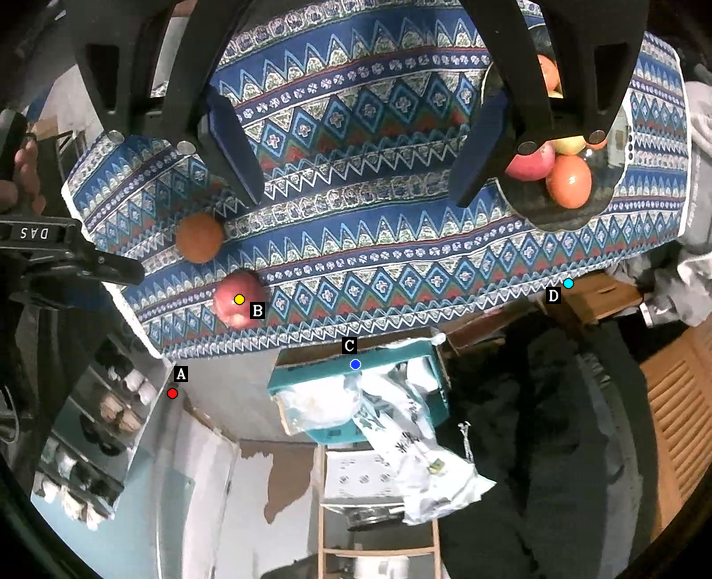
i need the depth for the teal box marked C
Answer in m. 0.490m
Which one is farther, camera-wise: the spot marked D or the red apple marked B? the spot marked D
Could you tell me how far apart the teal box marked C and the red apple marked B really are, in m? 0.260m
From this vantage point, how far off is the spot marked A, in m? 1.157m
